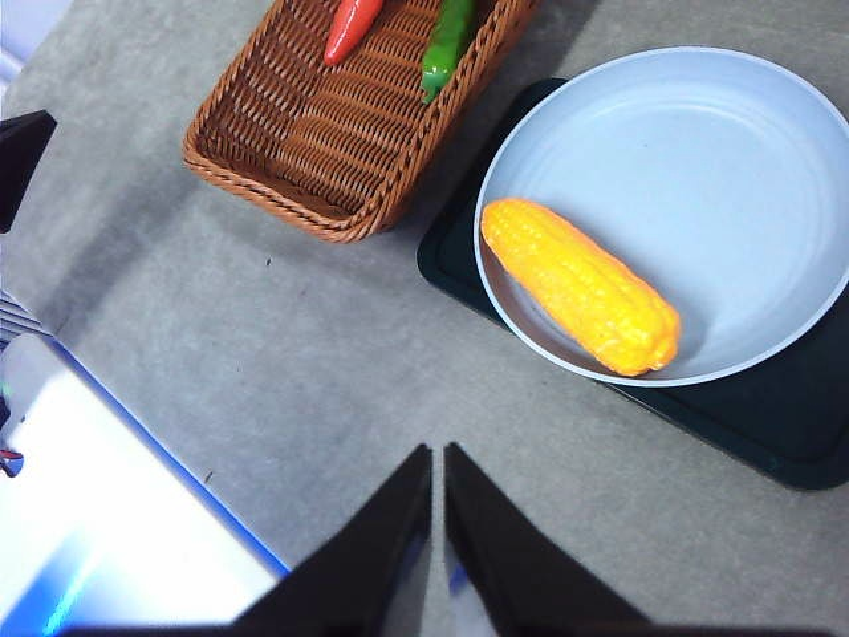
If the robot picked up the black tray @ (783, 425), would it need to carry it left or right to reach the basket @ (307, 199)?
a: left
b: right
a
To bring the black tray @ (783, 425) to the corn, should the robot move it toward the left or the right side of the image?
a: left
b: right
a
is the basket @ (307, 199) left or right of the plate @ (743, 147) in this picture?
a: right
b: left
b
